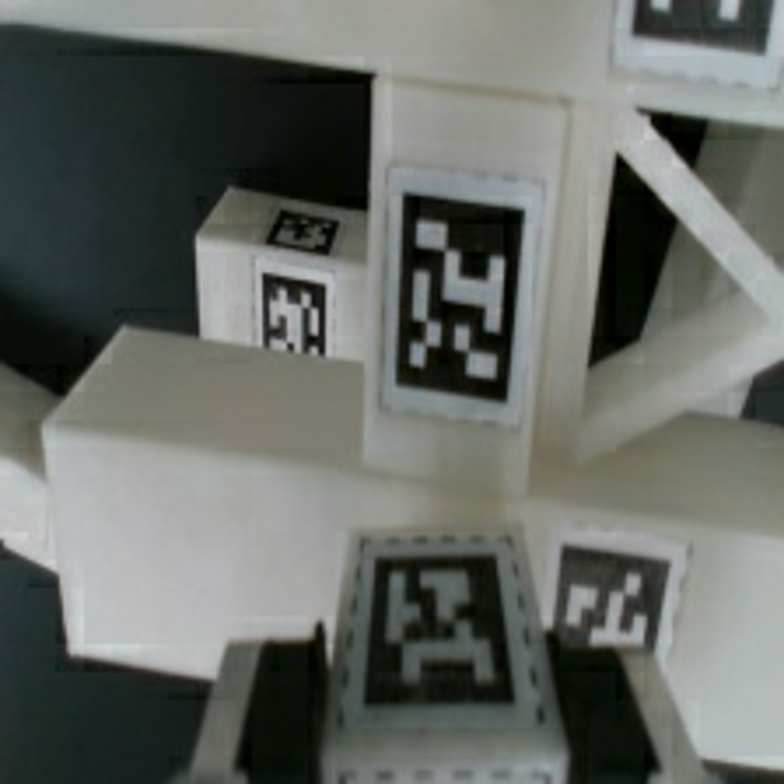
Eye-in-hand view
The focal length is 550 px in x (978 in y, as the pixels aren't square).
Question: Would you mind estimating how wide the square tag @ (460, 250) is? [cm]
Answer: 2.4cm wide.

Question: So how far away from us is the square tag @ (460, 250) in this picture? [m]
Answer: The camera is 0.089m from the square tag @ (460, 250).

